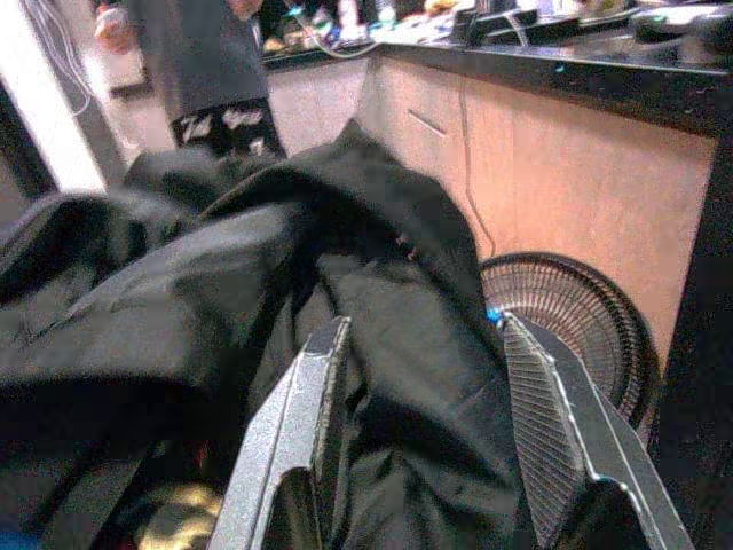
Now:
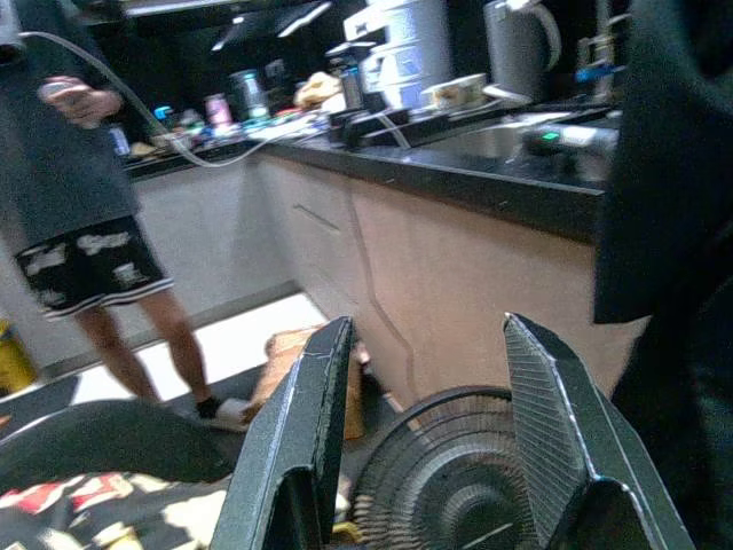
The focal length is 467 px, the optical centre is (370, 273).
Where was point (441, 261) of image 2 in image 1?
[539, 157]
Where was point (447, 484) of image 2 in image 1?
hidden
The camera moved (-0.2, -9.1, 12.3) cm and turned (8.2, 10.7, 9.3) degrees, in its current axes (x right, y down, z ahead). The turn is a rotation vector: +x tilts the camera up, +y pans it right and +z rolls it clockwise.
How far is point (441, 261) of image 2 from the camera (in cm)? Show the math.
In image 1: (539, 157)
Lens distortion: small
With the camera's turn undone = (539, 157) rotated by (-8.2, -10.7, -9.3) degrees = (429, 212)
Parallax in y = 212 - 261 = -49 px
Pixels from centre = 212 - 273 = -61 px
Depth = (focal length * move down - pixels from centre * move ahead) / parallax = (467 * (-9.1) - (-61) * 12.3) / (-49) = (-4249.7 - (-750.3)) / (-49) = -3499.4 / (-49) = 71.4 cm
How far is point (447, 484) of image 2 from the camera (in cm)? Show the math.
In image 1: hidden, so can't triangulate
Depth ≈ 51.4 cm
